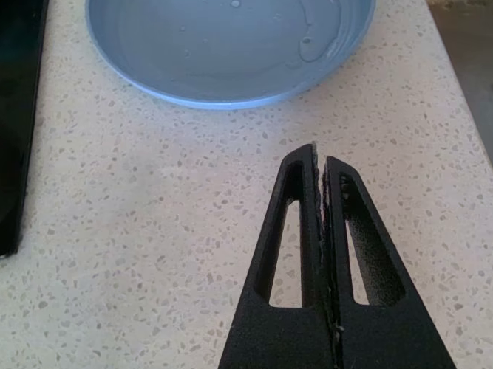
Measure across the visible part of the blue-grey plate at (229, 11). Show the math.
Real span ≈ 20.2 cm
Edges: (86, 11), (373, 11)
Span in the image = 373 - 86 = 287 px
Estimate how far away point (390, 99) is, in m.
0.33
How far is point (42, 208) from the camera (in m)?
0.30
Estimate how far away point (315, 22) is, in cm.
35.8
